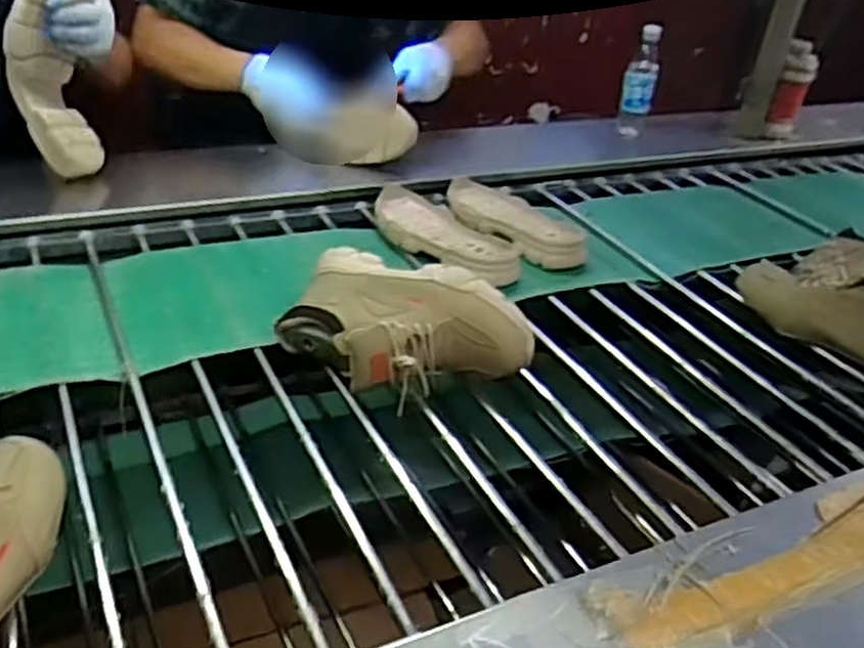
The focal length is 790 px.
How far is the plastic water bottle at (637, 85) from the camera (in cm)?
155.7
